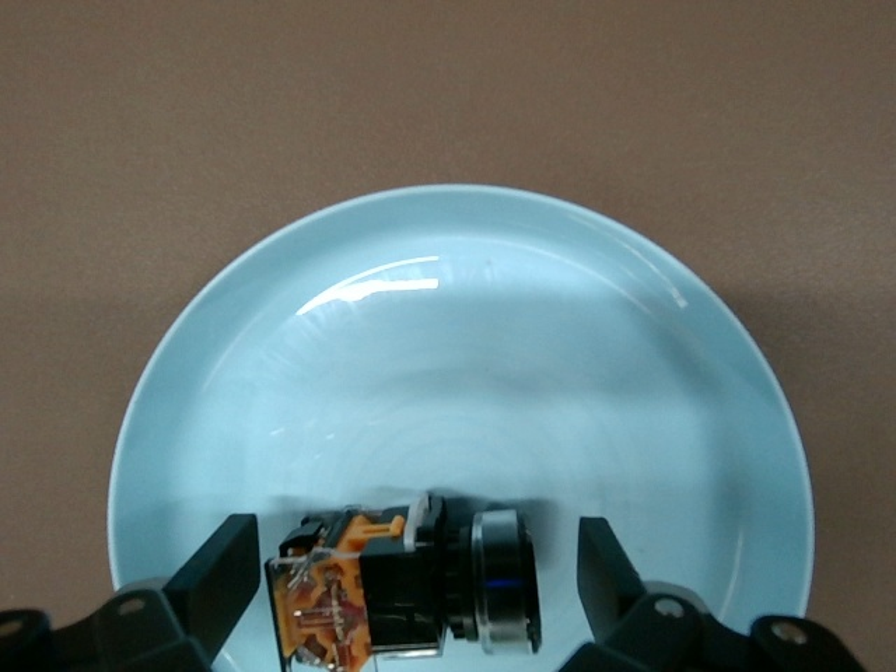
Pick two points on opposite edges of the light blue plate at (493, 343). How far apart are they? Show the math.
True span: about 17.4 cm
Edges: (122, 429), (795, 429)
Apparent span = 795 - 122 = 673 px
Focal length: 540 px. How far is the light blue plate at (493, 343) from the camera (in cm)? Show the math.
Depth = focal length * true span / apparent span = 540 * 17.4 / 673 = 14.0 cm
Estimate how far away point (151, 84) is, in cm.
15.6
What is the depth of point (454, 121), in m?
0.154
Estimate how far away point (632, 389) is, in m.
0.151
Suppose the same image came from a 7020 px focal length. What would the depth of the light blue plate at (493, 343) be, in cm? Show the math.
Depth = focal length * true span / apparent span = 7020 * 17.4 / 673 = 181.5 cm
